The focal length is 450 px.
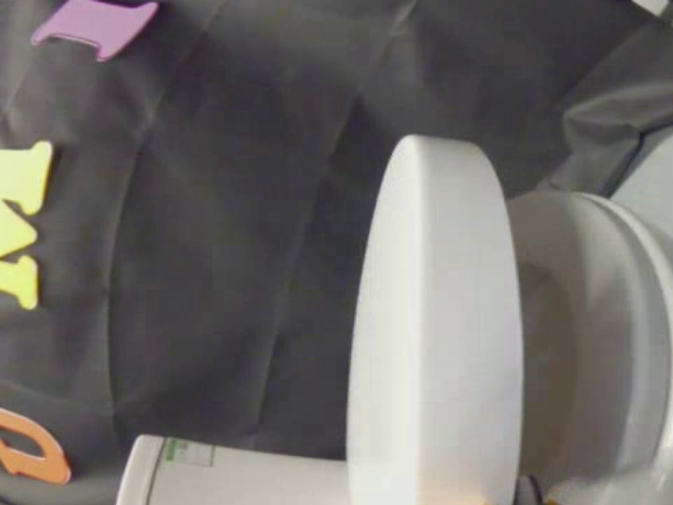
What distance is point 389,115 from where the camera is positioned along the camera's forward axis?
0.827 m

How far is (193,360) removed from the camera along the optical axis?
0.978 meters

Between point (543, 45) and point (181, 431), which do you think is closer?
point (543, 45)

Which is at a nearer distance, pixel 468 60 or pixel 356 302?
pixel 468 60

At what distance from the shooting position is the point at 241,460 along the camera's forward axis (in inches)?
21.98

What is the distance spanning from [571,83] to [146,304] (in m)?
0.969

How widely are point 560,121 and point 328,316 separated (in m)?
0.651

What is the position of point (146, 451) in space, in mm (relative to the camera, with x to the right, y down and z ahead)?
(-304, 286, 546)

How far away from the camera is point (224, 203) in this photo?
883 millimetres

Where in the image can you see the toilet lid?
(434, 351)

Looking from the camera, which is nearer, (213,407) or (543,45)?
(543,45)

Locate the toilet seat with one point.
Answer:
[588, 337]

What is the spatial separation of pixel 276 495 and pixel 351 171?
65.3 cm

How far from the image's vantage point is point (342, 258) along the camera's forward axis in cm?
93.5

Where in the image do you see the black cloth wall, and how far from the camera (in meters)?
[224,281], 0.930 meters

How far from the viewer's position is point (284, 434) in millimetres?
1058

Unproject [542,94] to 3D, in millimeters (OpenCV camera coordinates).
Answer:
(335, -345, 715)

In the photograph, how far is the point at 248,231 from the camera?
90.4cm

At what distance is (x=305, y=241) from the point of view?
918 mm

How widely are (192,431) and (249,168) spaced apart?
0.723m
